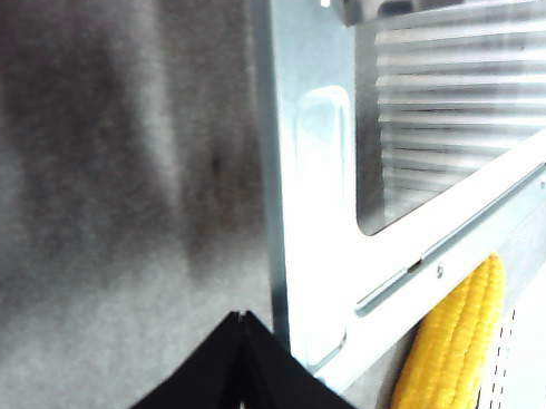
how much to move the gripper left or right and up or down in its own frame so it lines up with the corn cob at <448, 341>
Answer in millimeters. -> right 115; down 89
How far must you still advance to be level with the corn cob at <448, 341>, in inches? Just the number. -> 5
